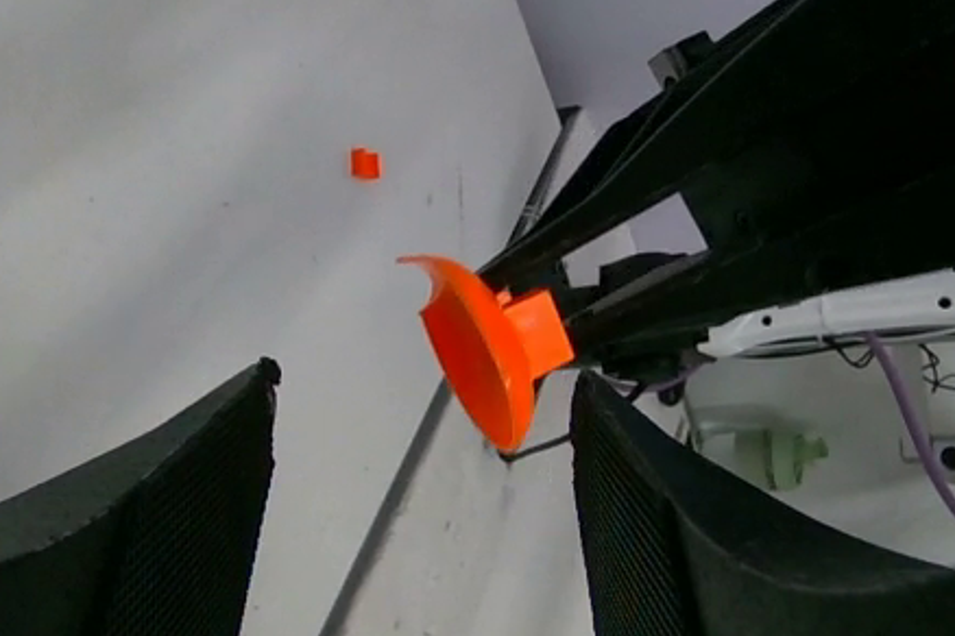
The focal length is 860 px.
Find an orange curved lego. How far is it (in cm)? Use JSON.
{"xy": [491, 340], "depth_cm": 16.7}
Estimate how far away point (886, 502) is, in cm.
99.4
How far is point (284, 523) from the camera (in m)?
0.41
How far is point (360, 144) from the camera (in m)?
0.51
